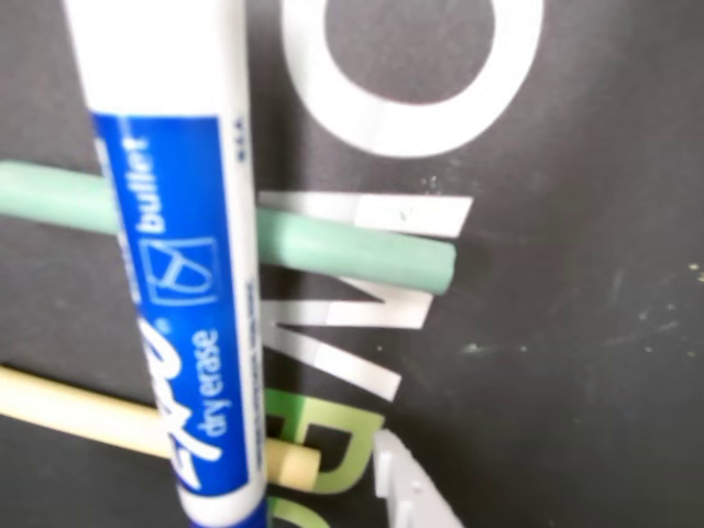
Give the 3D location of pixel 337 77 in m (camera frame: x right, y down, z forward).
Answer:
(-0.002, -0.031, 0.063)

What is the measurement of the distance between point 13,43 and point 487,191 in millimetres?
85

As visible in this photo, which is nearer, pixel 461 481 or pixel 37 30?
pixel 37 30

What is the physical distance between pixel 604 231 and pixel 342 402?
0.066 m

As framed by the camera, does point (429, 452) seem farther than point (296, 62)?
Yes

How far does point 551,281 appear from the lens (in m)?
0.076

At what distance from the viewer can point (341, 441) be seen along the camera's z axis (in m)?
0.096

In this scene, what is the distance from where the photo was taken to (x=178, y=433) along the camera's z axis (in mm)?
61

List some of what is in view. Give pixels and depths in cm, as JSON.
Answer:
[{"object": "yellow stick", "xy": [88, 413], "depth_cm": 8.6}, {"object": "green stick", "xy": [364, 250], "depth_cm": 6.5}, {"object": "marker", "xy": [182, 286], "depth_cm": 4.9}]

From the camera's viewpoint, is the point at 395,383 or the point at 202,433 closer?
the point at 202,433

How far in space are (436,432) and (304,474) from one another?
3.3 cm

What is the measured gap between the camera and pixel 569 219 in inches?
2.80

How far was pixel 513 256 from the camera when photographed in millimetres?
74

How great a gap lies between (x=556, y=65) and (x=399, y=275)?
4.2 centimetres

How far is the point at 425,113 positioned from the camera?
64 mm

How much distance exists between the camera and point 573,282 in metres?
0.076

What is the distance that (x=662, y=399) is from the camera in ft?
0.290

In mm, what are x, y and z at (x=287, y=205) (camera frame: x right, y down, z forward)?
(-12, -12, 72)
